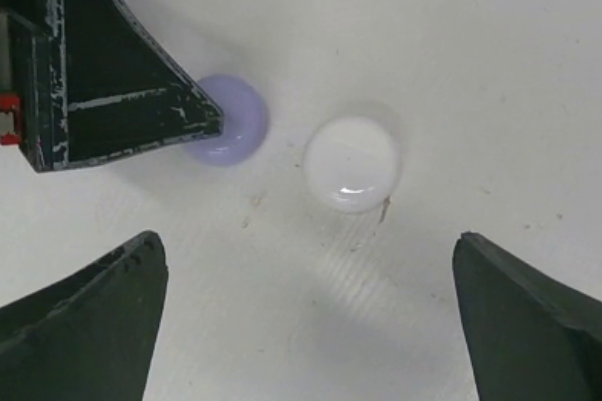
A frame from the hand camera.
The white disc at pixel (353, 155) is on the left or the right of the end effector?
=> Right
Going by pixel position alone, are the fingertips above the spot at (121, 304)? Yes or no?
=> Yes
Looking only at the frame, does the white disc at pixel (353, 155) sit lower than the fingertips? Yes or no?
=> No
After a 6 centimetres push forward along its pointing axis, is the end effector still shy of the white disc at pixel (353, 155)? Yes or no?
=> Yes
